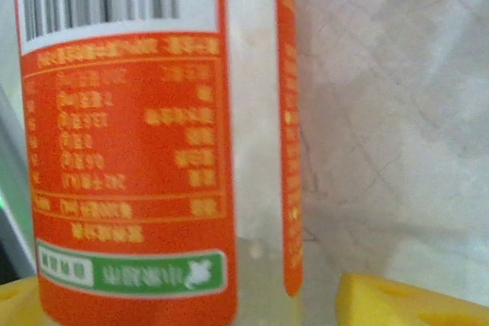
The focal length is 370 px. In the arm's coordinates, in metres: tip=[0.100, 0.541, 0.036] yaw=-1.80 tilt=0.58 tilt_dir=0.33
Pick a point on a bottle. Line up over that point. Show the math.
Bottle: pixel (156, 32)
Going straight down, the gripper lands at: (197, 293)
Offset right in the image ≈ 0.006 m (measured in the arm's xy plane; from this camera angle, the point appears left of the landing spot)
Offset up in the image ≈ 0.054 m
Image right, in the arm's axes = (cos(yaw), sin(yaw)) = (cos(-1.80), sin(-1.80)) = (-0.227, -0.974)
Image up, in the arm's axes = (-sin(yaw), cos(yaw)) = (0.974, -0.227)
Move = offset right × image right + offset up × image up = 0.006 × (-0.227, -0.974) + 0.054 × (0.974, -0.227) = (0.051, -0.018) m
New position = tip + move = (0.100, 0.541) + (0.051, -0.018) = (0.151, 0.523) m
Length of the move = √(0.051² + (-0.018)²) = 0.054 m
Lined up before moving (within 0.02 m)? 0.054 ≥ 0.02, so no
